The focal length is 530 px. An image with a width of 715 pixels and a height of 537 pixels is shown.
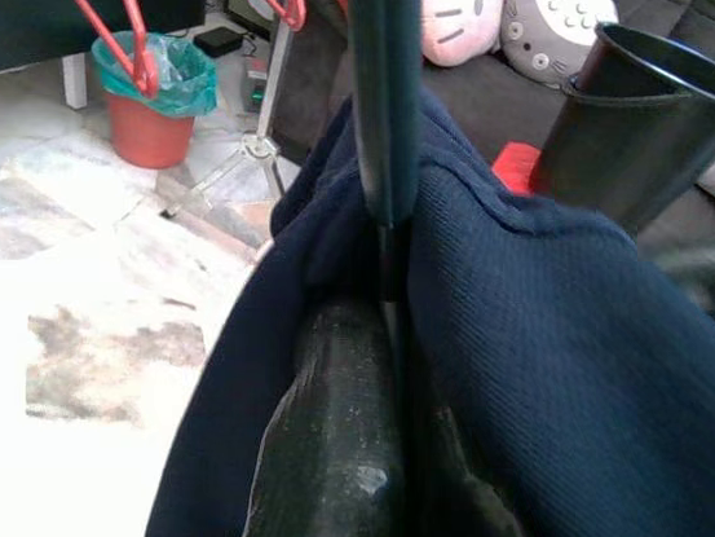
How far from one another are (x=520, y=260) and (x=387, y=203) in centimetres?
1.8

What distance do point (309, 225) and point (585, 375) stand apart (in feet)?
0.14

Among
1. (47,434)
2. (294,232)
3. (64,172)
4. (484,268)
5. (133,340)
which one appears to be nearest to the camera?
(484,268)

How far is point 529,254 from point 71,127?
145.4 cm

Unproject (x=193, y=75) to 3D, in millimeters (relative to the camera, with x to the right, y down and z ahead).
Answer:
(-395, -461, 1264)

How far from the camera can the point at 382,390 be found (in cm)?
6.0

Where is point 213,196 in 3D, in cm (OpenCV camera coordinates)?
(-35.1, -17.5, 128.2)

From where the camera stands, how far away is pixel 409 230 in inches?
2.75

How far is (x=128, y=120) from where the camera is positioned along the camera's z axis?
1168mm

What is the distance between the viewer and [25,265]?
0.97 metres

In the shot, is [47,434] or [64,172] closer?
[47,434]

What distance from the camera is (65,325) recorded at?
91.7cm

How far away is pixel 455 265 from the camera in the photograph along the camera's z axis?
0.204 ft

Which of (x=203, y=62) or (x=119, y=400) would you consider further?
(x=203, y=62)

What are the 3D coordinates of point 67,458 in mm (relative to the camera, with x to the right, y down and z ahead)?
(-436, 287, 774)

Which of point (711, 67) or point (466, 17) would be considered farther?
point (466, 17)

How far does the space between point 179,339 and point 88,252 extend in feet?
0.88

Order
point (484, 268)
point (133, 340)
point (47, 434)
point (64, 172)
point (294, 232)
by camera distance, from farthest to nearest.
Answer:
point (64, 172) → point (133, 340) → point (47, 434) → point (294, 232) → point (484, 268)

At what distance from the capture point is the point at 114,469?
78.8 cm

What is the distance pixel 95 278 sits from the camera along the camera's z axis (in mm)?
1002

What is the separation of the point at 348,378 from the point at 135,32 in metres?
0.46

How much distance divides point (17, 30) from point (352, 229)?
4.039 feet

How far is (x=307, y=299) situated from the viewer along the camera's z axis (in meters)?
0.08
